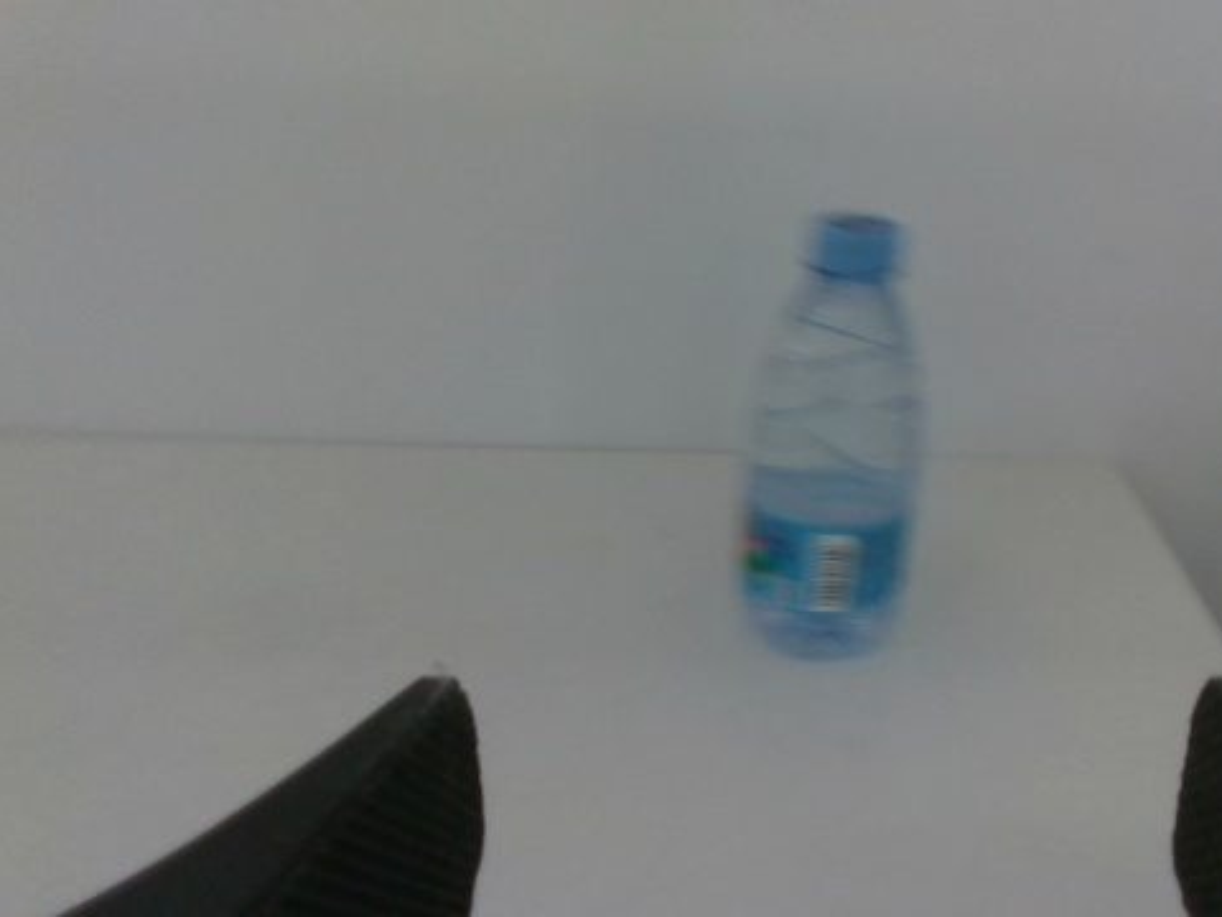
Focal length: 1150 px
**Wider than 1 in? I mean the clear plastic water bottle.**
yes

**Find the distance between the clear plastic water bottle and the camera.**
15.8 in

